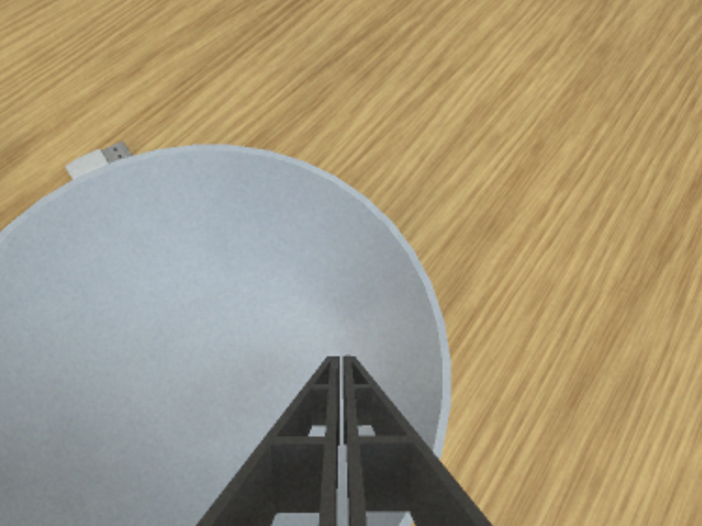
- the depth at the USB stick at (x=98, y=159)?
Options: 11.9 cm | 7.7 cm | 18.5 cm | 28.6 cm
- 18.5 cm
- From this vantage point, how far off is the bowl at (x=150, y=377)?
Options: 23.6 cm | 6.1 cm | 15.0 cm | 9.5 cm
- 15.0 cm
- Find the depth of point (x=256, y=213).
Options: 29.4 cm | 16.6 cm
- 16.6 cm
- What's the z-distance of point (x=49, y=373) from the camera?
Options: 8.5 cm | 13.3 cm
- 13.3 cm
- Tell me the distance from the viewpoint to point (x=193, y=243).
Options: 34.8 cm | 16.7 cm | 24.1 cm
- 16.7 cm
